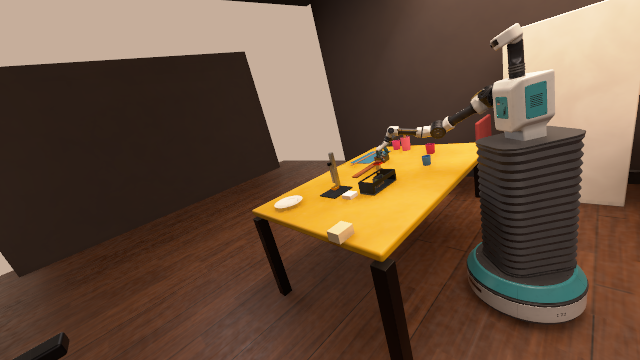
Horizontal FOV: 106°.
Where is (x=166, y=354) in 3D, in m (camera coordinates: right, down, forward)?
(-1.113, 1.265, 1.755)

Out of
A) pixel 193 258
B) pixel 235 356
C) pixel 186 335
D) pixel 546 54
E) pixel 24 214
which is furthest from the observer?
pixel 24 214

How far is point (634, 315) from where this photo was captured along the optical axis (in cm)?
125.5

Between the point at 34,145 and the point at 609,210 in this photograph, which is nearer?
the point at 609,210

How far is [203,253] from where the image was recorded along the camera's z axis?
3.102 metres

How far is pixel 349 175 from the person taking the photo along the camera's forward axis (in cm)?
211.6

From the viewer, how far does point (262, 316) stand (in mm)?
1869

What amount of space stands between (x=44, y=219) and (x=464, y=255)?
6.121 meters

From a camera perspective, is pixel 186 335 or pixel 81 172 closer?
pixel 186 335

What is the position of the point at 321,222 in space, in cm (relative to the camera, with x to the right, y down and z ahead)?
(0.9, 24.8, 141.0)

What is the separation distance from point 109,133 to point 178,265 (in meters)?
3.288

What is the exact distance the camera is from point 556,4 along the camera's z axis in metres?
2.250

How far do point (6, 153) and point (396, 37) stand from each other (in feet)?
20.071

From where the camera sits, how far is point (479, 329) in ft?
4.529

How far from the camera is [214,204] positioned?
5.068 meters

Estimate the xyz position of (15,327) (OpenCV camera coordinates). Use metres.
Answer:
(-3.231, 1.565, 2.568)

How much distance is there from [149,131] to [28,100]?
1.607m

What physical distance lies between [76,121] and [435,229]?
587.1cm

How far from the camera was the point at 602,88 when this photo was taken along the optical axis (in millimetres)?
1860

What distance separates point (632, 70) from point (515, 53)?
57.93 inches

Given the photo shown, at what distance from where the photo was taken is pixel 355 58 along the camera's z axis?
12.960ft

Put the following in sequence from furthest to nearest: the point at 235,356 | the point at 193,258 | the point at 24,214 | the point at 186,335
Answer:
the point at 24,214 → the point at 193,258 → the point at 186,335 → the point at 235,356

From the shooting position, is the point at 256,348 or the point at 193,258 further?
the point at 193,258
